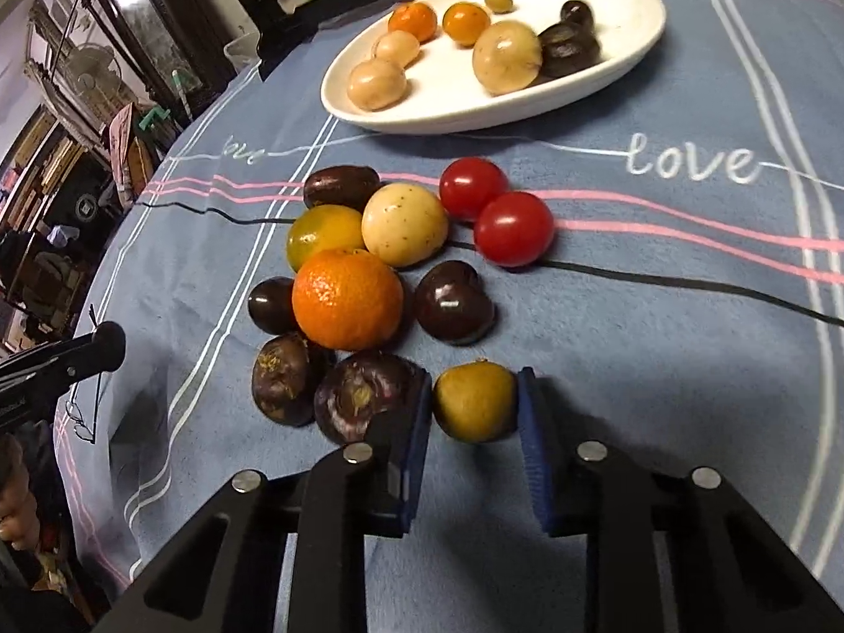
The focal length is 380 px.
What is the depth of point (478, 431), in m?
0.112
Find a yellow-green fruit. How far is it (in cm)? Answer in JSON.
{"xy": [476, 394], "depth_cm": 11.2}
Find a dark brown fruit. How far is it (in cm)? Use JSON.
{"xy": [451, 305], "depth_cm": 13.7}
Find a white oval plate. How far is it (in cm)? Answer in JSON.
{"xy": [448, 75], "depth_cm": 24.4}
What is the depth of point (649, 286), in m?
0.132
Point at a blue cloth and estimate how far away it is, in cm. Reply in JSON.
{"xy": [772, 151], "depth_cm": 13.6}
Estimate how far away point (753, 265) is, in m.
0.119
